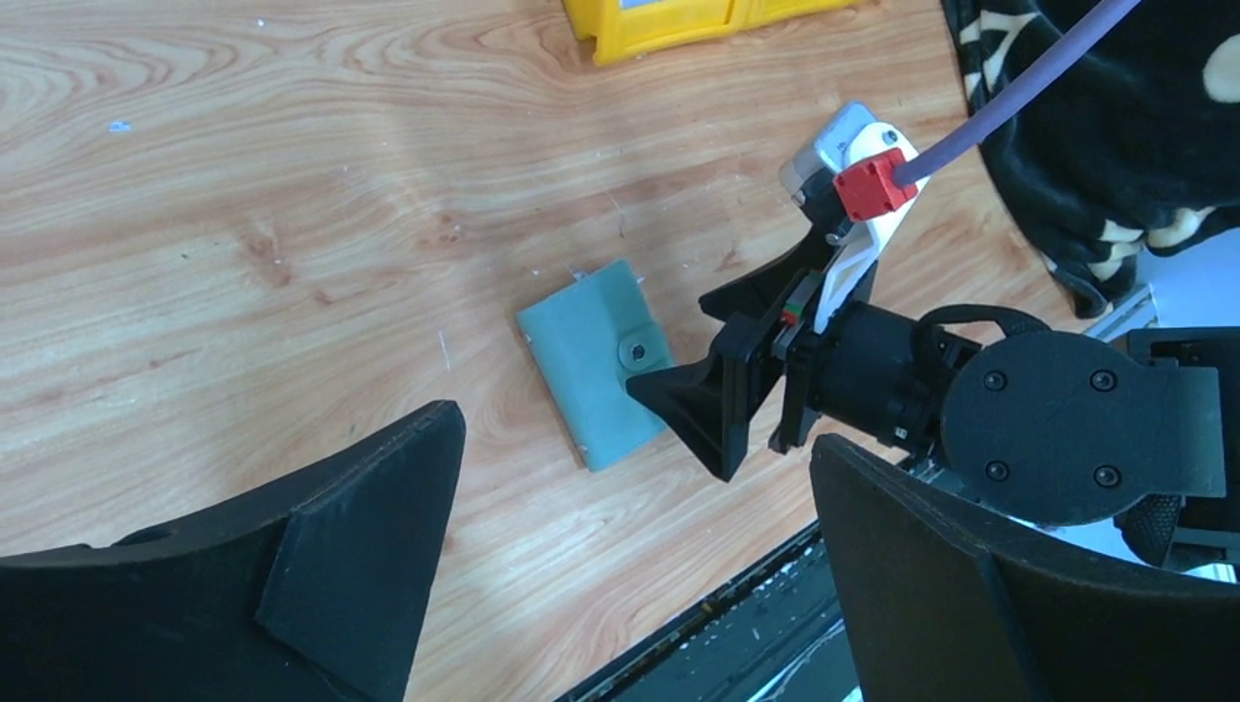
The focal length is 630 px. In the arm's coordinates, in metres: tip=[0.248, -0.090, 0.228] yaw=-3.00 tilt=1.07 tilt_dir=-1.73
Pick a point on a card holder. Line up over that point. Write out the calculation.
Card holder: at (595, 337)
Spot straight below the gripper: (440, 431)
Gap right in the image ≈ 0.080 m
Gap up in the image ≈ 0.055 m
Image right, in the arm's axes = (cos(yaw), sin(yaw)) = (cos(-3.00), sin(-3.00)) = (-0.990, -0.141)
Image up, in the arm's axes = (-sin(yaw), cos(yaw)) = (0.141, -0.990)
Move = gap right × image right + gap up × image up = 0.080 × (-0.990, -0.141) + 0.055 × (0.141, -0.990) = (-0.071, -0.066) m
New position = tip + move = (0.248, -0.090) + (-0.071, -0.066) = (0.177, -0.156) m
Distance to move = √((-0.071)² + (-0.066)²) = 0.097 m
Lined up before the move (within 0.02 m)? 0.097 ≥ 0.02, so no
